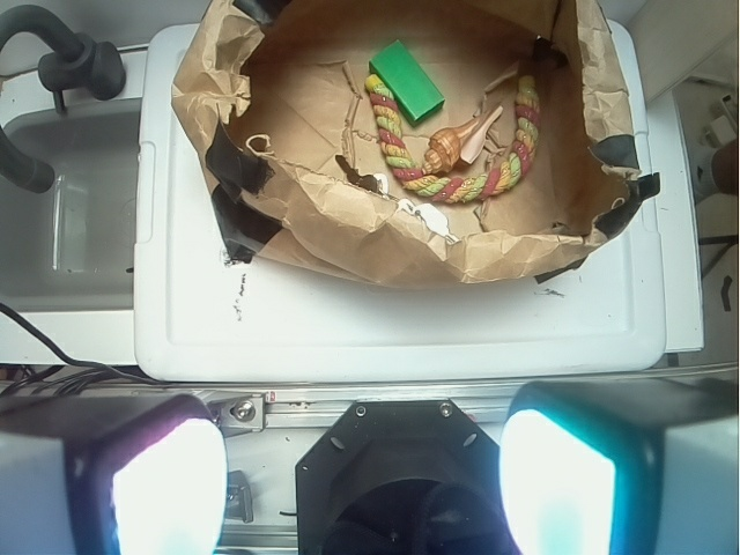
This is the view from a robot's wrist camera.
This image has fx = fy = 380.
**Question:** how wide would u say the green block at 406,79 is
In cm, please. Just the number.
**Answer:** 3.1

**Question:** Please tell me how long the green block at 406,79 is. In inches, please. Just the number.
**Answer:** 2.6

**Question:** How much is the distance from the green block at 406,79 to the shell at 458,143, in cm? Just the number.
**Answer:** 6.7

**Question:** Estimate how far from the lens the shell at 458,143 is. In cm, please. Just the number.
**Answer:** 28.4

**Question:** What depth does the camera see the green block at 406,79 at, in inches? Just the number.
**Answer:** 11.5

